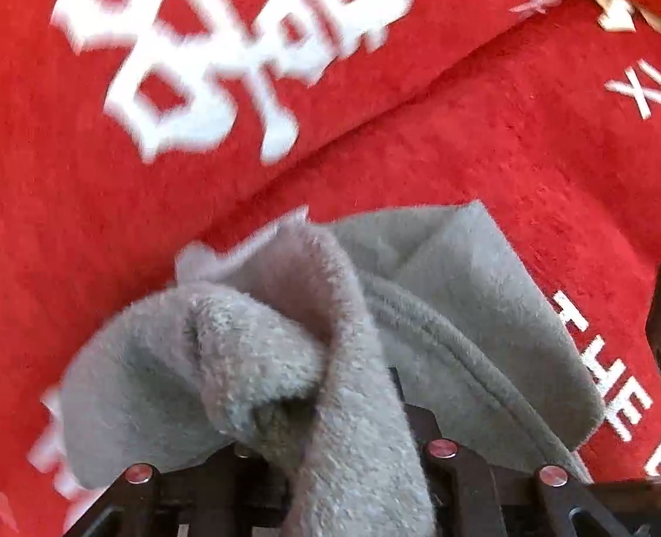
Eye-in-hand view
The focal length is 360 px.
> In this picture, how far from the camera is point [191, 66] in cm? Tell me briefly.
The estimated depth of point [191, 66] from the camera is 15.8 centimetres.
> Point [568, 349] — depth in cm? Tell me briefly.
Point [568, 349] is at a depth of 15.0 centimetres.
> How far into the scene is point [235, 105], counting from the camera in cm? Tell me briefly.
The depth of point [235, 105] is 19.0 centimetres.
